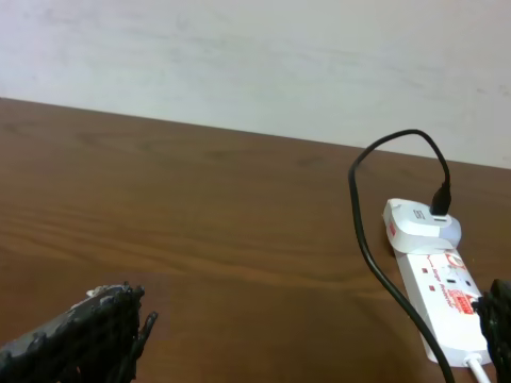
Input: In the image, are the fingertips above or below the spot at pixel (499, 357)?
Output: The fingertips appear above the spot at pixel (499, 357) in the image.
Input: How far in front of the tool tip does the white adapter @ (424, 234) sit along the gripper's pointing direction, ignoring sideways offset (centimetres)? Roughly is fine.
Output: I'd say 22 cm.
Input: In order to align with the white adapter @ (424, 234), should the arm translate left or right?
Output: Easy: right.
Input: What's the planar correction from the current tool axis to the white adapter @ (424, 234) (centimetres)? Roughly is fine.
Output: You'd move 12 cm right and 11 cm down.
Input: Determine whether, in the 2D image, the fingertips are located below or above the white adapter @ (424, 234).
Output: In the 2D image, the fingertips are below the white adapter @ (424, 234).
